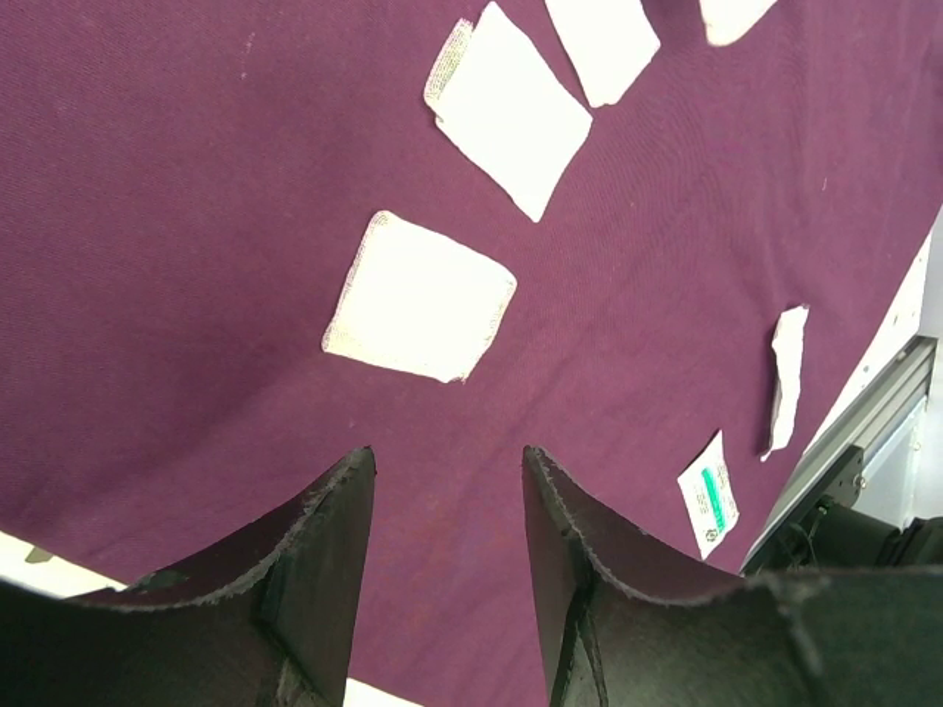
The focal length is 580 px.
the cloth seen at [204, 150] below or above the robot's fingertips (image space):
Above.
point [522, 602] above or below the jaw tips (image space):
Below.
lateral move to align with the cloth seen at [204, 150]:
Left by 0.067 m.
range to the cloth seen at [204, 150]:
0.156 m.
